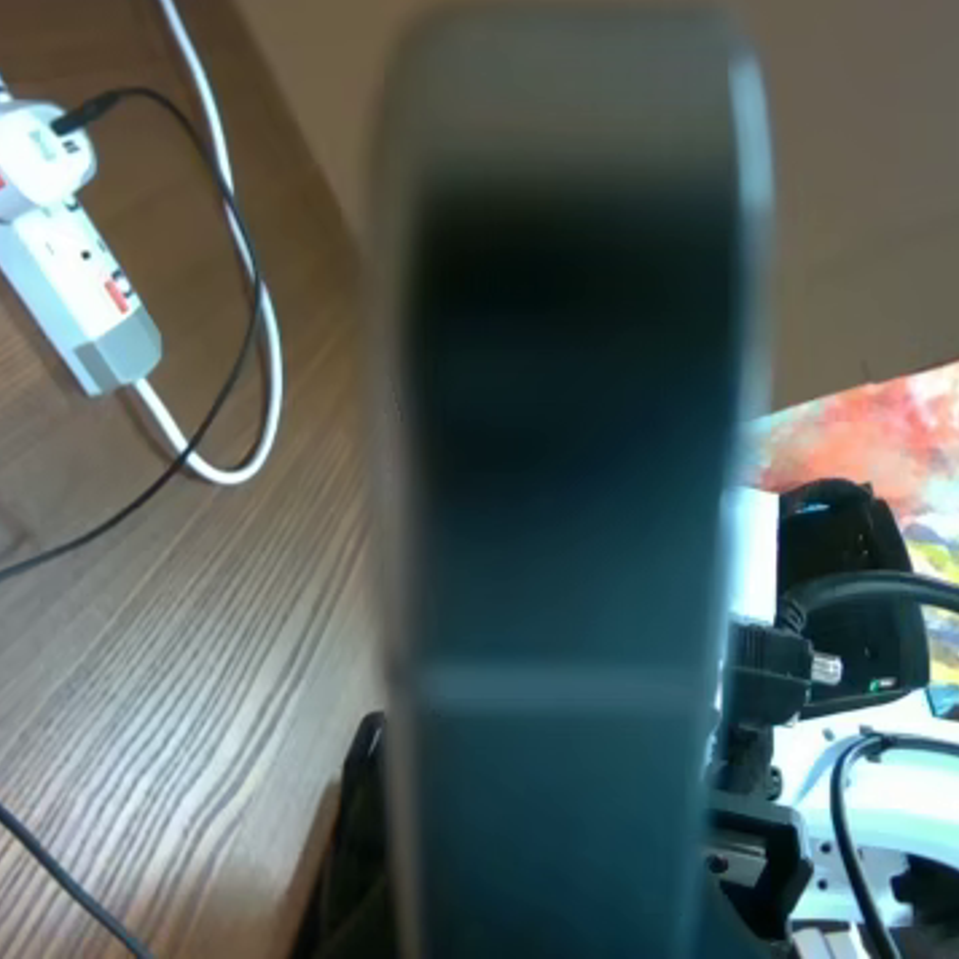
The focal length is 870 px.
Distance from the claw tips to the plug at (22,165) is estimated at 44.8 cm.
